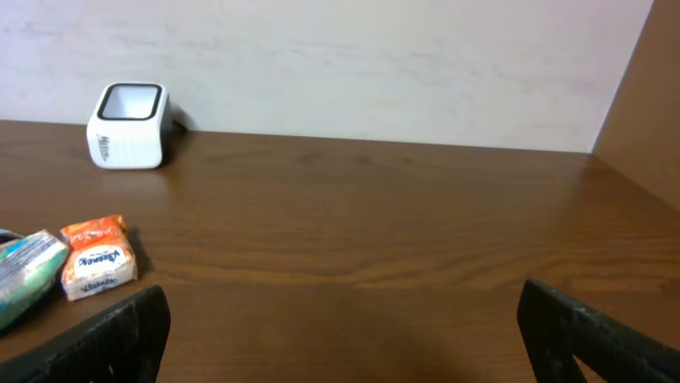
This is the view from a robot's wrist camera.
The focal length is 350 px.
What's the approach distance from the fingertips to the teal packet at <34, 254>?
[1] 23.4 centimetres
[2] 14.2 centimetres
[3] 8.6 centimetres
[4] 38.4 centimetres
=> [2] 14.2 centimetres
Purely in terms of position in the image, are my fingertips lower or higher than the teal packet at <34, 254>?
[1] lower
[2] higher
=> [1] lower
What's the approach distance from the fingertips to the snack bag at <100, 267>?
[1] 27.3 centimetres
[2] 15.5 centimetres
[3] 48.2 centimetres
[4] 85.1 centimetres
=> [2] 15.5 centimetres
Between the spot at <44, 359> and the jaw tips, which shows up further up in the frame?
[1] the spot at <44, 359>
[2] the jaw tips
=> [2] the jaw tips
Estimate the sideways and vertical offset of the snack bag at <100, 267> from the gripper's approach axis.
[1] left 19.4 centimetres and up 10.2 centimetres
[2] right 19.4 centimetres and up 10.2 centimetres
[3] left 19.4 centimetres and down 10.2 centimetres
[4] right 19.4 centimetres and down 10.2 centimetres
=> [3] left 19.4 centimetres and down 10.2 centimetres
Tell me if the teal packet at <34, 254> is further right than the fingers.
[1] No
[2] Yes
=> [1] No
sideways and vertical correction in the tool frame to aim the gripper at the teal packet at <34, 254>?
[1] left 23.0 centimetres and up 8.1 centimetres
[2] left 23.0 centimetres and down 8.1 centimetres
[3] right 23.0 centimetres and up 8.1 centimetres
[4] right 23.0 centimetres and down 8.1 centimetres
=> [2] left 23.0 centimetres and down 8.1 centimetres
